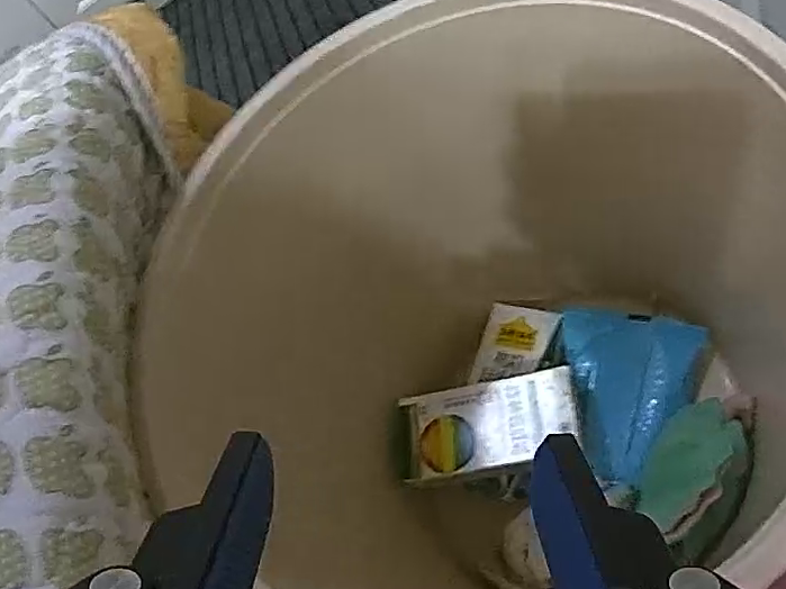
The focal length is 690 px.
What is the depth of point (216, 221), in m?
0.288
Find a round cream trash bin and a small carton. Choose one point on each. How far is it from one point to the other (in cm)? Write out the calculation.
Round cream trash bin: pixel (550, 136), depth: about 32.4 cm
Small carton: pixel (481, 431), depth: about 38.8 cm
Difference across the image: about 15.8 cm
Depth difference = 38.8 - 32.4 = 6.4 cm
Total distance = sqrt(difference across the image^2 + depth difference^2) = sqrt(15.8^2 + 6.4^2) = 17.0 cm
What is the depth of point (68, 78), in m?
0.263
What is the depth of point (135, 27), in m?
0.307
